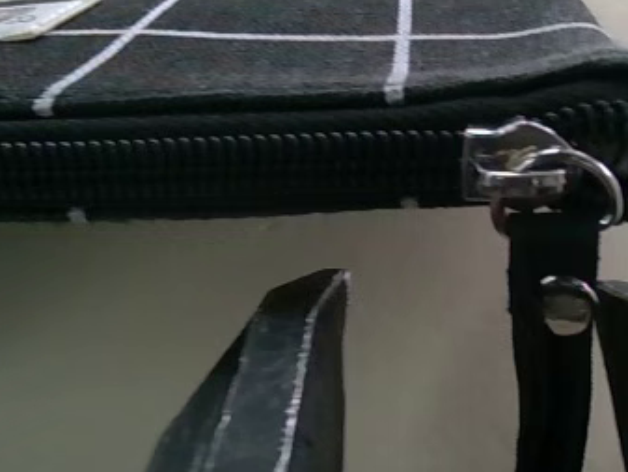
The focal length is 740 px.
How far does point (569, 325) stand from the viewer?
8.7cm

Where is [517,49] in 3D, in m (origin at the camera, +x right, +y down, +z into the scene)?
(0.029, -0.026, 0.100)

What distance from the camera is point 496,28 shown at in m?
0.11

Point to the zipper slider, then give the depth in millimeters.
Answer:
(522, 166), 84 millimeters

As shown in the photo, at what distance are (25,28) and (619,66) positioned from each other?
102mm

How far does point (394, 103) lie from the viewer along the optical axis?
0.293 feet

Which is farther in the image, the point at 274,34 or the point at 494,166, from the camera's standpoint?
the point at 274,34

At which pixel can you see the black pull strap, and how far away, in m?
[545,403], 0.085 m

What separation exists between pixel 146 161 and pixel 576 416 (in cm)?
6.0

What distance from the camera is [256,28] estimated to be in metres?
0.13

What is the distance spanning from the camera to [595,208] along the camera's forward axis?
85 mm

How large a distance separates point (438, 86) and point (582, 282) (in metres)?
0.03

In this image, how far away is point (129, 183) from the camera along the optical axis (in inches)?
3.64

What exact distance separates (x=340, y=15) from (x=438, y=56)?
32mm

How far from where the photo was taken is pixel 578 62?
0.288 feet

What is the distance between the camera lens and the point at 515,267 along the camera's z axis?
89 mm

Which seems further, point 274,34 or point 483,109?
point 274,34

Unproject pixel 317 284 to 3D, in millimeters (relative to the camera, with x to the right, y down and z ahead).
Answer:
(1, 6, 93)
